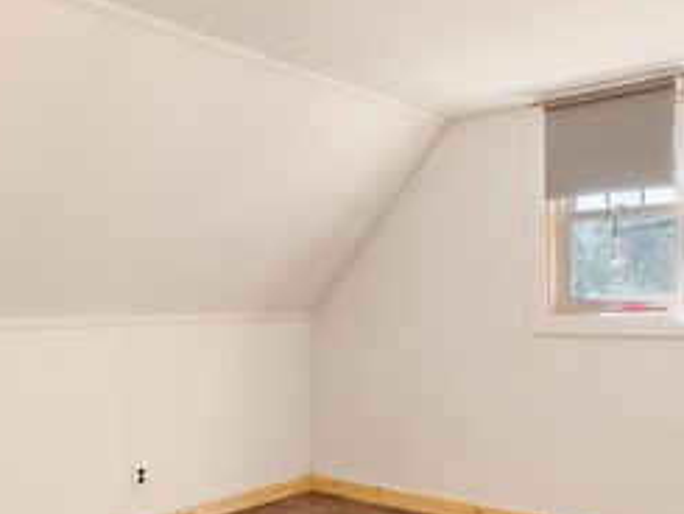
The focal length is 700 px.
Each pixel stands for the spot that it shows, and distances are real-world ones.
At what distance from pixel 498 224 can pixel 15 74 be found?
2.31 meters

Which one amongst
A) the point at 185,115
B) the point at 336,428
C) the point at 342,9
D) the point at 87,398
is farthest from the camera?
the point at 336,428

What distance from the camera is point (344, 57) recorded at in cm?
316

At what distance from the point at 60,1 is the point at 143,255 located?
1.36 m

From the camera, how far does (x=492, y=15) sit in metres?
2.64

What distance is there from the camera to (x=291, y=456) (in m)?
4.70

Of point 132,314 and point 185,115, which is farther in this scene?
point 132,314

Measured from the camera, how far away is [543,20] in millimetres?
2653

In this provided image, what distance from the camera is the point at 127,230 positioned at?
354 centimetres

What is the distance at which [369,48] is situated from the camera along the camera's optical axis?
305cm

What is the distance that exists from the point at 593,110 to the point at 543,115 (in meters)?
0.30

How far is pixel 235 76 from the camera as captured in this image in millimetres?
3197

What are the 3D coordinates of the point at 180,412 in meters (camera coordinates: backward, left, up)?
(-4.16, 0.87, -0.90)

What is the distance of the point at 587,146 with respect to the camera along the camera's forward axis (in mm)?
3458

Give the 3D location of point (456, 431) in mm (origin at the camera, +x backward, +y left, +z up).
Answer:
(-3966, -693, -1024)

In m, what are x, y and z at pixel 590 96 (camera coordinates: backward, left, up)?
(-3.44, -1.27, 0.80)

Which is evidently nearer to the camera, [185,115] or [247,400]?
[185,115]

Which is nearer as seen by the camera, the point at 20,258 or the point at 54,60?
the point at 54,60

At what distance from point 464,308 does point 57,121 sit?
219cm

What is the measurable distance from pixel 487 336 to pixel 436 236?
691 mm

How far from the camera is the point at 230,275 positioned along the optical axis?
4166 mm

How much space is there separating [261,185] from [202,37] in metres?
0.91

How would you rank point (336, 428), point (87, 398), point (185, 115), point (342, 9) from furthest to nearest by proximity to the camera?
1. point (336, 428)
2. point (87, 398)
3. point (185, 115)
4. point (342, 9)
